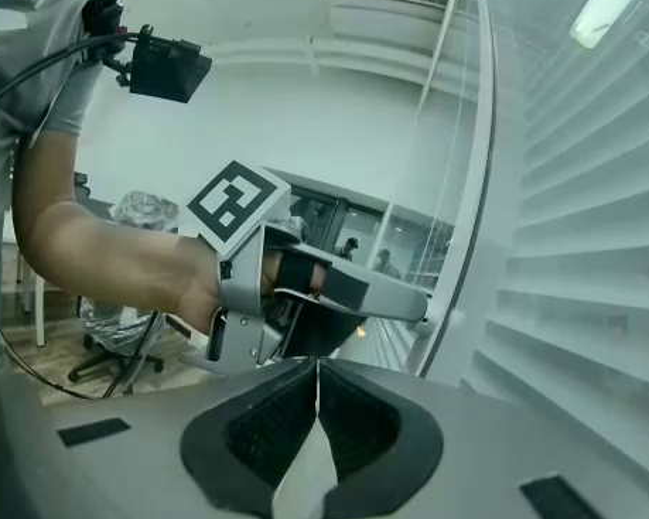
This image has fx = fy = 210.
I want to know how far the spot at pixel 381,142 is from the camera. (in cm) approx. 173 centimeters
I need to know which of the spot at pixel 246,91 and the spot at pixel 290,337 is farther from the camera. the spot at pixel 246,91
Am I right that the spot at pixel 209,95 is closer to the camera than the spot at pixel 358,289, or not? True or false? false
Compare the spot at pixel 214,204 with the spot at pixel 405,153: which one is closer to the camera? the spot at pixel 214,204
